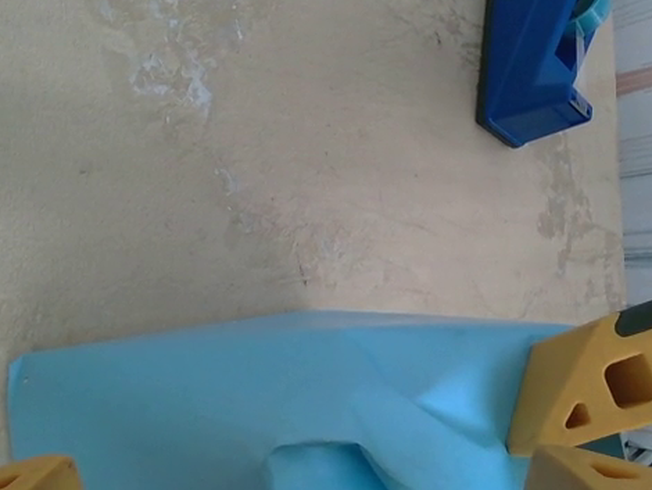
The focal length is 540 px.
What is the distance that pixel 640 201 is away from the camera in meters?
0.712

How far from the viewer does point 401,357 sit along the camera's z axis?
132 millimetres

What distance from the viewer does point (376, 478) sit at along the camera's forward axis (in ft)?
0.352

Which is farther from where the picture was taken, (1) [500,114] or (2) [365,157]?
(1) [500,114]

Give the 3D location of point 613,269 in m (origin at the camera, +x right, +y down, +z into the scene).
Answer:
(0.326, 0.029, 0.630)

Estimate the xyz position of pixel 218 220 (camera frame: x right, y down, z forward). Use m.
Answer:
(-0.053, -0.012, 0.262)

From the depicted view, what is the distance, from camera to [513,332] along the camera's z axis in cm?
15.5

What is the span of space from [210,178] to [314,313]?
0.091 metres

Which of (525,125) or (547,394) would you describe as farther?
(525,125)

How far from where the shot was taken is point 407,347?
13.6 cm

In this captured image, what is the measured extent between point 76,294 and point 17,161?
56 mm

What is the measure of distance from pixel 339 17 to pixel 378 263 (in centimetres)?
15.0

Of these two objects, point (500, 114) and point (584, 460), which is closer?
point (584, 460)

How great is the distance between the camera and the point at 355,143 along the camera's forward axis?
0.336 metres

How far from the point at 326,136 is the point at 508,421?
0.215 metres

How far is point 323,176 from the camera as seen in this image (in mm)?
315

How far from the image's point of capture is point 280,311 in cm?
28.6

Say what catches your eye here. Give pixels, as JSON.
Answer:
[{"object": "paper", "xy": [258, 432]}]
